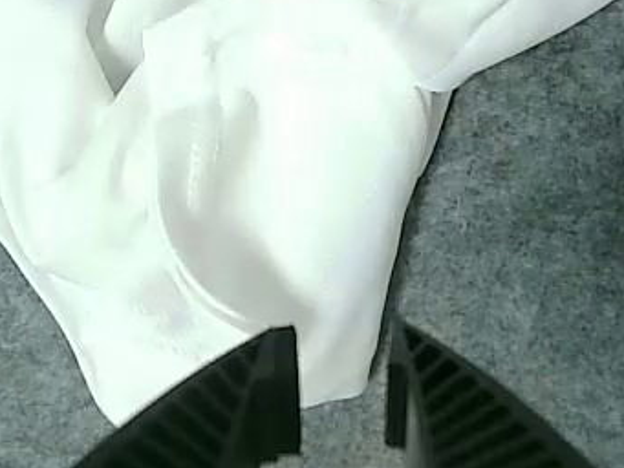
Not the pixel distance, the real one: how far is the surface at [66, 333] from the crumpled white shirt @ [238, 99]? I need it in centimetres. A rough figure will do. Around 9 cm.
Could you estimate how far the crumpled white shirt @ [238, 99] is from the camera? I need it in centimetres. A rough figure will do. I'd estimate 22 cm.
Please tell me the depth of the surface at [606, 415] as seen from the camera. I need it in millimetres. Around 229 mm.
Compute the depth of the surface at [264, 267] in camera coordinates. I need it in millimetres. It's about 214 mm away.
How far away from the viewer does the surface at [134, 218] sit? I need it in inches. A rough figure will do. 8 in or so.
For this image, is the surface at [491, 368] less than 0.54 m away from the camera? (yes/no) yes
